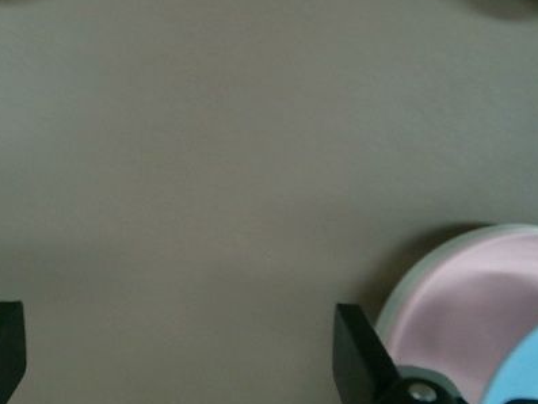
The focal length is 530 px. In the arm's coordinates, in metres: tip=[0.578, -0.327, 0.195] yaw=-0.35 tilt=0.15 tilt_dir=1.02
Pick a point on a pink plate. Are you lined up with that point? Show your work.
Pink plate: at (461, 309)
Going straight down, the gripper lands at: (189, 244)
Offset right in the picture ~ 0.179 m
Offset up in the picture ~ -0.047 m
Picture right, in the arm's axes = (cos(yaw), sin(yaw)) = (cos(-0.35), sin(-0.35)) = (0.939, -0.343)
Picture up, in the arm's axes = (-sin(yaw), cos(yaw)) = (0.343, 0.939)
Move = offset right * picture right + offset up * picture up = 0.179 * (0.939, -0.343) + (-0.047) * (0.343, 0.939) = (0.152, -0.106) m
Goal = tip + move = (0.578, -0.327) + (0.152, -0.106) = (0.730, -0.433) m
Distance to move = sqrt(0.152**2 + (-0.106)**2) = 0.185 m
Lined up (within 0.02 m)? 0.185 >= 0.02, so no
